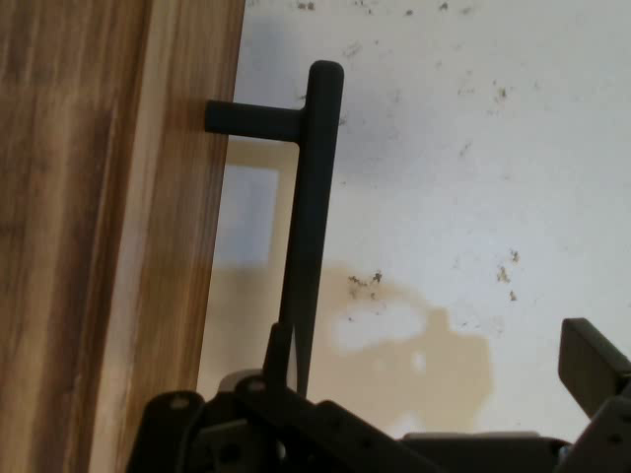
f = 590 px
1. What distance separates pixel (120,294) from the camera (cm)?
18.8 centimetres
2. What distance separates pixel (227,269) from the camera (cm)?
31.2 centimetres
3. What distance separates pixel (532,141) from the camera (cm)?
30.9 centimetres
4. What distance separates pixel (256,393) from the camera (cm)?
12.4 centimetres
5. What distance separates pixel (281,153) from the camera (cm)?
31.5 centimetres
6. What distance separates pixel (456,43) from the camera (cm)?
31.5 centimetres
